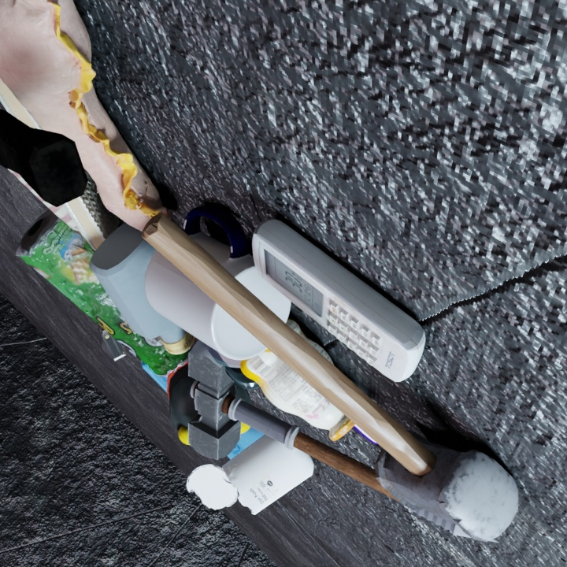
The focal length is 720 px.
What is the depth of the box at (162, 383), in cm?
106.8
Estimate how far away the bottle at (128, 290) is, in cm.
72.7
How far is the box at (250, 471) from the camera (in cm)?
94.6
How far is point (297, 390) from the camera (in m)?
0.577
